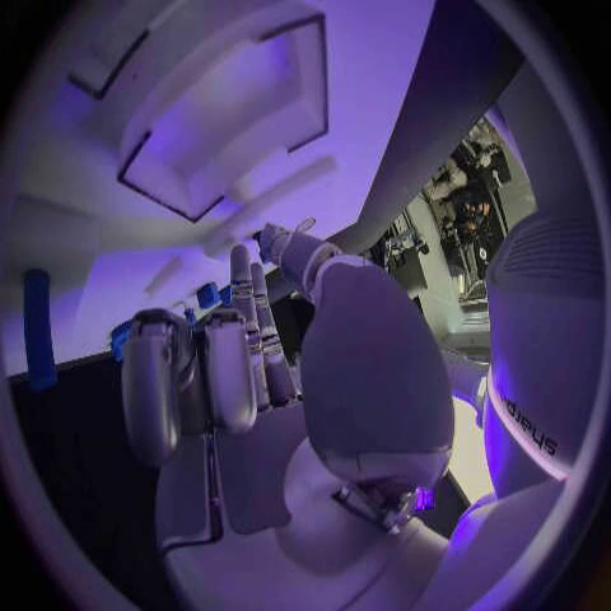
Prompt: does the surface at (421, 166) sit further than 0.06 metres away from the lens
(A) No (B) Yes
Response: (B)

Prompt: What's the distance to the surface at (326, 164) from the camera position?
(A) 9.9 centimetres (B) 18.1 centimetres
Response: (A)

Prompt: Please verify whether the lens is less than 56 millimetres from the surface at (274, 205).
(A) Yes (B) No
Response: (B)

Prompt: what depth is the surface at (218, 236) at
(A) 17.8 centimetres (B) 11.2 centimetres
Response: (B)

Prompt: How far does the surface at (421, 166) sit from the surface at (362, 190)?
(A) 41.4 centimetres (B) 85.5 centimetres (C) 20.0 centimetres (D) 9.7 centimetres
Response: (D)

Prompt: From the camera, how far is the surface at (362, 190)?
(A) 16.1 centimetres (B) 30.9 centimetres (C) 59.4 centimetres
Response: (A)

